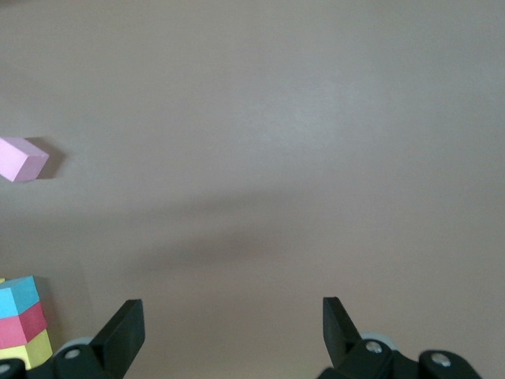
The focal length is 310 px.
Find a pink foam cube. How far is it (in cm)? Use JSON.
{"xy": [24, 161], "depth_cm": 55.1}
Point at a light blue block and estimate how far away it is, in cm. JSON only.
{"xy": [18, 292], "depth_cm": 60.5}
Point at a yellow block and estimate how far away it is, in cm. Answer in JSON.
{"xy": [37, 350], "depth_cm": 62.8}
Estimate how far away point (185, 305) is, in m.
0.641
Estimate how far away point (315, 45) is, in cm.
57.0
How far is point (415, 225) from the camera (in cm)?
60.6
